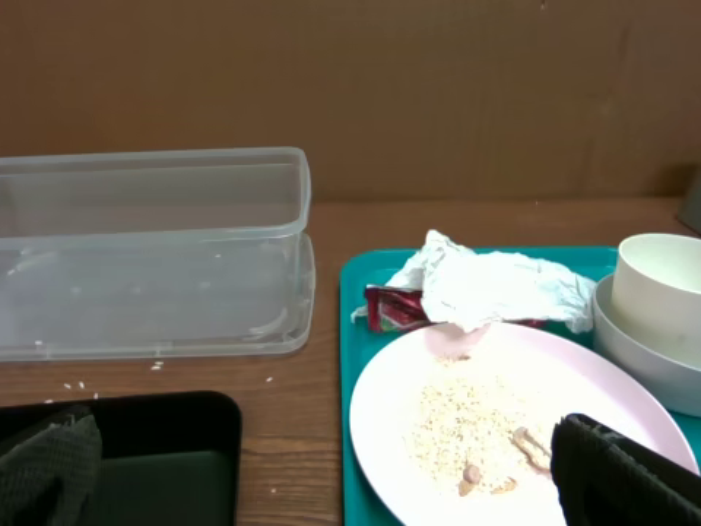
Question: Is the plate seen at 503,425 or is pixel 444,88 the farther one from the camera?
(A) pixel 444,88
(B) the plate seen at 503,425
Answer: A

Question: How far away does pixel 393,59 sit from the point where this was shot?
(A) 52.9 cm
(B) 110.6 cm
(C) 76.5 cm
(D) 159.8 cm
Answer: A

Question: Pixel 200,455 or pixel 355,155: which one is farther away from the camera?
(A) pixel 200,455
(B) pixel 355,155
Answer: B

